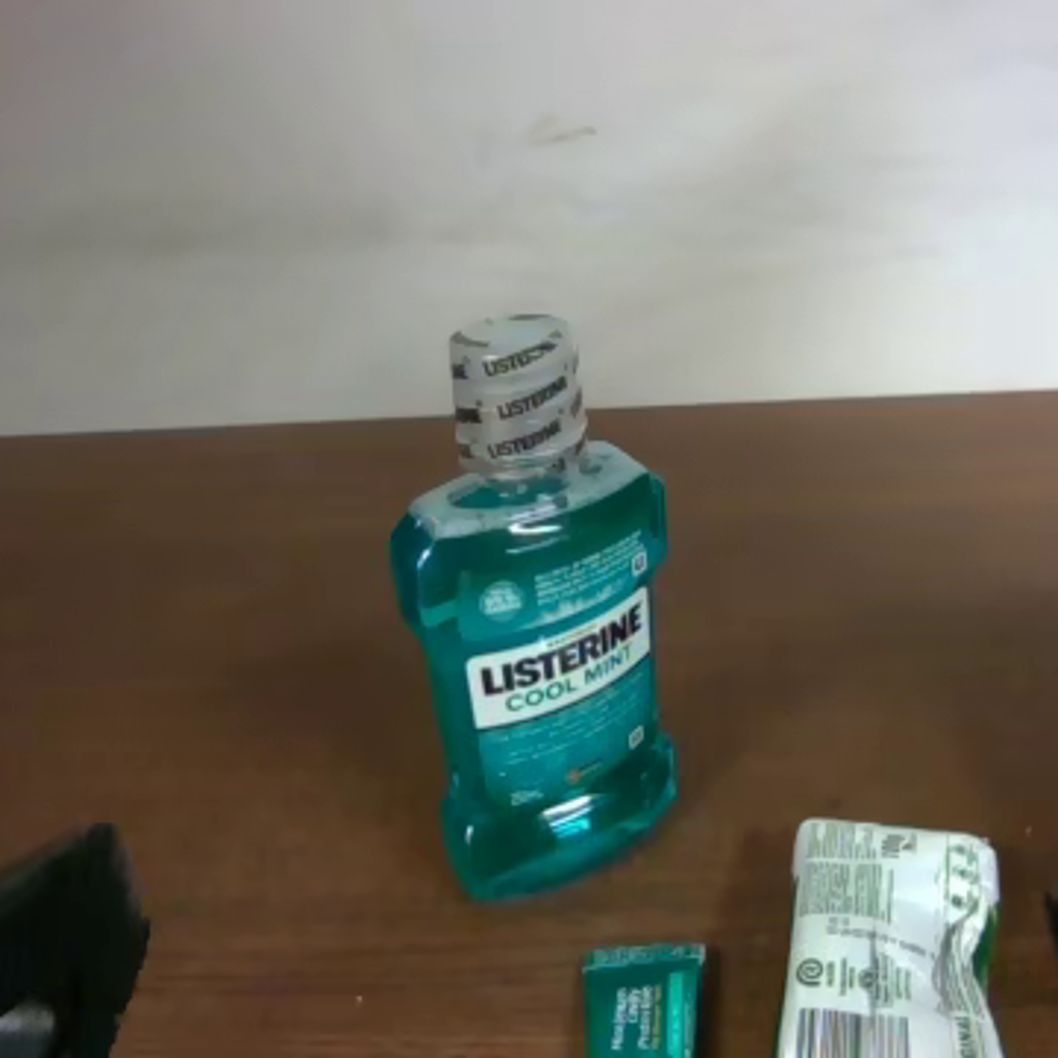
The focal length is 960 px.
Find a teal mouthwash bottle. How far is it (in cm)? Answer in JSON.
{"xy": [533, 539], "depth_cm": 23.8}
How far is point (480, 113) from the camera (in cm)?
53.5
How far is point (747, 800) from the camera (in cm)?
32.6
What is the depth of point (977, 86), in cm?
52.6
